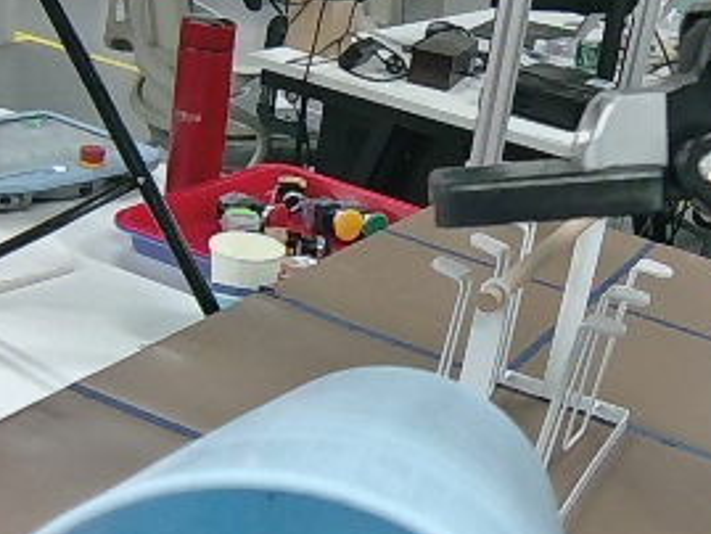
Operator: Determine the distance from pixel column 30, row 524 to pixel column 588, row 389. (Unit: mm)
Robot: about 466 millimetres
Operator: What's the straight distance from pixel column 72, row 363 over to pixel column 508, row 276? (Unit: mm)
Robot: about 499 millimetres
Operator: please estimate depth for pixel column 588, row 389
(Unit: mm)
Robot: about 1012 millimetres
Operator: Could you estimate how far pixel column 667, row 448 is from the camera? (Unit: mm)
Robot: about 946 millimetres
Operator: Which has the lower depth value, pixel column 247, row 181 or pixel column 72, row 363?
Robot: pixel column 72, row 363
